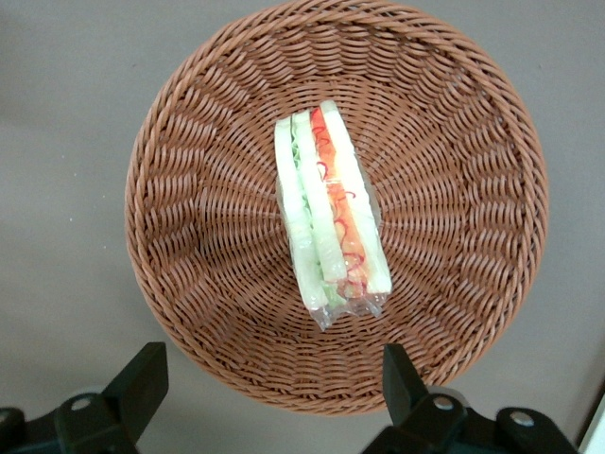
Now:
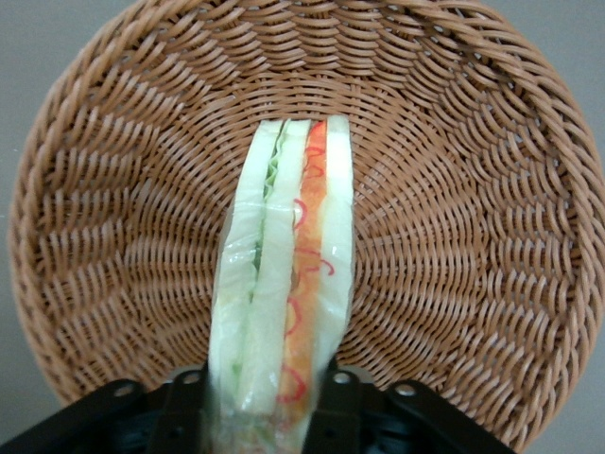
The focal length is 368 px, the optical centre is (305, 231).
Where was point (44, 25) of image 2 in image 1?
[106, 102]
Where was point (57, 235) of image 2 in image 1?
[157, 241]
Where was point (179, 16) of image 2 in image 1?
[206, 69]
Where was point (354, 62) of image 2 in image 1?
[328, 65]
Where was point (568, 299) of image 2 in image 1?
[522, 184]
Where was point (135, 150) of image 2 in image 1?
[191, 170]
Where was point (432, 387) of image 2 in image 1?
[450, 284]
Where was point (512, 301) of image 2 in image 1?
[488, 201]
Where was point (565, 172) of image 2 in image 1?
[491, 97]
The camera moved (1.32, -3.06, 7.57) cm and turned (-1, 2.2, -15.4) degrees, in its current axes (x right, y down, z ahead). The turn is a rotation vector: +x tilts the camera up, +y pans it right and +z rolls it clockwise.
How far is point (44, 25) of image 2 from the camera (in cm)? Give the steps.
In image 1: (106, 102)
Lens distortion: small
With the camera's turn undone = (106, 102) rotated by (1, -2.2, 15.4) degrees = (130, 41)
Parallax in x = 130 - 44 = 86 px
Pixels from centre = 130 - 305 = -175 px
Depth = (focal length × move right - pixels from centre × move ahead) / parallax = (368 × 1.32 - (-175) × 7.57) / 86 = (485.76 - (-1324.75)) / 86 = 1810.51 / 86 = 21.1 cm
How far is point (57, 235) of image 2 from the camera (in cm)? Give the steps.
In image 1: (157, 241)
Lens distortion: small
With the camera's turn undone = (157, 241) rotated by (1, -2.2, 15.4) degrees = (144, 193)
Parallax in x = 144 - 57 = 87 px
Pixels from centre = 144 - 305 = -161 px
Depth = (focal length × move right - pixels from centre × move ahead) / parallax = (368 × 1.32 - (-161) × 7.57) / 87 = (485.76 - (-1218.77)) / 87 = 1704.53 / 87 = 19.6 cm
